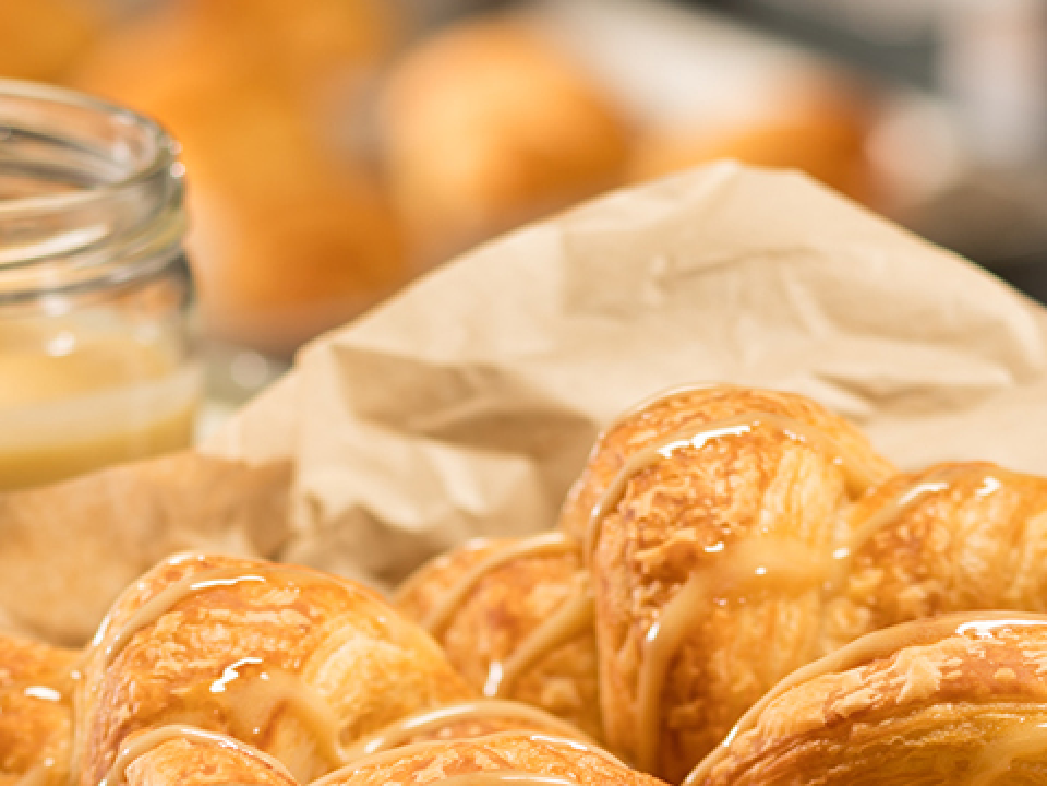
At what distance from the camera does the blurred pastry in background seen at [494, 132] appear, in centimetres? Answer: Around 86.4 centimetres
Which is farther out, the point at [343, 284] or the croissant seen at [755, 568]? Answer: The point at [343, 284]
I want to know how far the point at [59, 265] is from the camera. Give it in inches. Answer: Around 18.1 inches
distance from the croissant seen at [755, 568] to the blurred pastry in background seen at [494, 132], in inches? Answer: Around 20.5 inches
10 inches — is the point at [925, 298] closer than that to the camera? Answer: No
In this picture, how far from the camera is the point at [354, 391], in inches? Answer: Around 18.5 inches
